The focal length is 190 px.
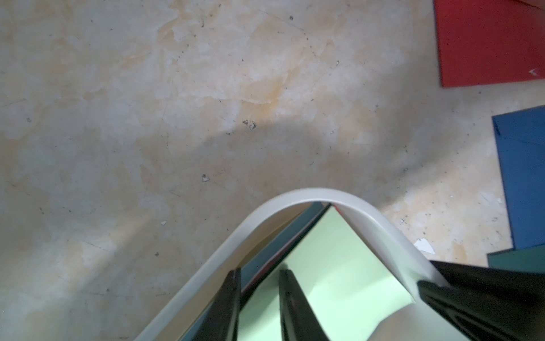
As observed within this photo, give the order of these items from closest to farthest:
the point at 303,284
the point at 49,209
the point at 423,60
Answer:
the point at 303,284, the point at 49,209, the point at 423,60

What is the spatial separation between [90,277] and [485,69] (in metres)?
0.37

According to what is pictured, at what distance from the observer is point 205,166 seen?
15.3 cm

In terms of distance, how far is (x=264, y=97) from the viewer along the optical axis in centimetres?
15.7

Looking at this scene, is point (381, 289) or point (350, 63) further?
point (350, 63)

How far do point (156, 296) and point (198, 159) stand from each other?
0.347 ft

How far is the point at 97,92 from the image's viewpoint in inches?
5.84

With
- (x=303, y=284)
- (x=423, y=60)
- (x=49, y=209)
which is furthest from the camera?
(x=423, y=60)

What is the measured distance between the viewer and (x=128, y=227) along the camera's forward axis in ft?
0.49

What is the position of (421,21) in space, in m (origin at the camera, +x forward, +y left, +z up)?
(0.167, -0.138, 0.123)

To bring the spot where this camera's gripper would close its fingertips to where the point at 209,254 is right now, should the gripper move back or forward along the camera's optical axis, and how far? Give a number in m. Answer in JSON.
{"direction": "forward", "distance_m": 0.057}

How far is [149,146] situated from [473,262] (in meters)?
0.29

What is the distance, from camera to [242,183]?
0.15 m

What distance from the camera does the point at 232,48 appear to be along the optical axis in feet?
0.51

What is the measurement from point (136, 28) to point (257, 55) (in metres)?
0.10

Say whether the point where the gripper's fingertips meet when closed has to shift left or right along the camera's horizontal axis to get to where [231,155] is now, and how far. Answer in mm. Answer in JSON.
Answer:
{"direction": "left", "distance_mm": 27}

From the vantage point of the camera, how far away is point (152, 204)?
5.90 inches

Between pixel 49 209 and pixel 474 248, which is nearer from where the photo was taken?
pixel 49 209

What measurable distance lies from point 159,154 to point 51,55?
109 millimetres

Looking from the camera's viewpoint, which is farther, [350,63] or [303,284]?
[350,63]

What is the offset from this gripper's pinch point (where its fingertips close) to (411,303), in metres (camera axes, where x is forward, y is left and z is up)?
(0.019, -0.088, -0.024)

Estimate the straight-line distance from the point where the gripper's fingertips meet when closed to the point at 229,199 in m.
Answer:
0.07

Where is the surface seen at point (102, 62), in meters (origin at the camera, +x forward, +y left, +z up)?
(0.149, 0.127, 0.080)

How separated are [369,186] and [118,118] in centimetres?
21.0

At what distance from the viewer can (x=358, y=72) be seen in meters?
0.16

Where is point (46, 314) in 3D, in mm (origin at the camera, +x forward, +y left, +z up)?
(144, 166, -102)

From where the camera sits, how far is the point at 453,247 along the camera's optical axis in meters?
0.17
